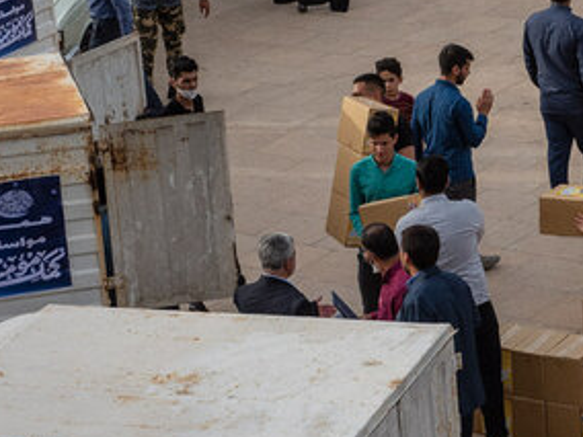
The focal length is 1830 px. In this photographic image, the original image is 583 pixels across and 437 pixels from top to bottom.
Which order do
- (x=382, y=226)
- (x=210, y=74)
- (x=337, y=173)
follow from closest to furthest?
(x=382, y=226) → (x=337, y=173) → (x=210, y=74)

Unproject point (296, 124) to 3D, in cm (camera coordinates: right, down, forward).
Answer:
(4, -77, 1482)

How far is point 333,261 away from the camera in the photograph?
12.2m

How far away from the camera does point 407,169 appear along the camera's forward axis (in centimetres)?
1037

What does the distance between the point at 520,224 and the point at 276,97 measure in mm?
3613

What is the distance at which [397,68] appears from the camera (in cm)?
1137

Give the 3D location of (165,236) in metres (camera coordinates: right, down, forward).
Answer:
(-0.66, 0.10, 9.59)

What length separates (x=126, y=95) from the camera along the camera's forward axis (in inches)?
486

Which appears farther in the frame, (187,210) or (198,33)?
(198,33)

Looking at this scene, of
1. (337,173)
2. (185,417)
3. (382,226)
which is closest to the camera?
(185,417)

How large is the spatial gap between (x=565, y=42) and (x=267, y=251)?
355cm

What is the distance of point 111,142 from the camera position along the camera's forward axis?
30.3ft

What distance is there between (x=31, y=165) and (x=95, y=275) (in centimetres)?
64

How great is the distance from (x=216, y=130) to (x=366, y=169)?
1.18m

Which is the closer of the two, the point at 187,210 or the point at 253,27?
the point at 187,210

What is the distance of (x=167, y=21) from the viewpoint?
1542 cm

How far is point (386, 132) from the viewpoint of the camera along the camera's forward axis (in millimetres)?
10253

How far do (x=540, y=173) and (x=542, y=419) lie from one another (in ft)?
13.2

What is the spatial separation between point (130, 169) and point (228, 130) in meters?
5.54

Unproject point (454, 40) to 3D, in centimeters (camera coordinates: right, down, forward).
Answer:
(148, -162, 1647)

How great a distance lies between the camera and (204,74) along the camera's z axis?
16.4 m

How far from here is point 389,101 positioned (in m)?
11.5

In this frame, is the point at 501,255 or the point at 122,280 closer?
the point at 122,280
